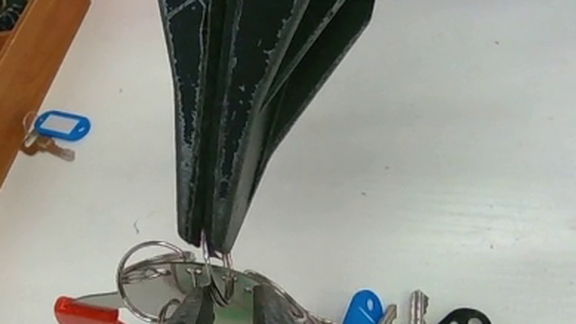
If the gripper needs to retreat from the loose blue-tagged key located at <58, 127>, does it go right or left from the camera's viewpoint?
right
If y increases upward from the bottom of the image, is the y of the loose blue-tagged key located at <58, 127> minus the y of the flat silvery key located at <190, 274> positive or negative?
positive
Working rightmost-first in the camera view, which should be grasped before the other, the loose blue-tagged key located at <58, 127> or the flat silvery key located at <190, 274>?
the flat silvery key
